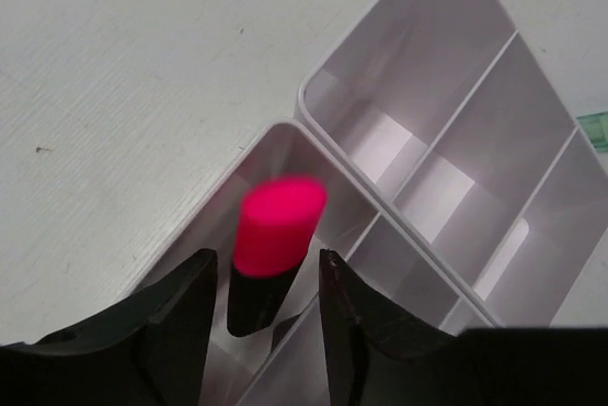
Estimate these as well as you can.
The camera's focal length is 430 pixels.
gripper axis vs the pink eraser: inside 5cm? (yes/no)
=> Yes
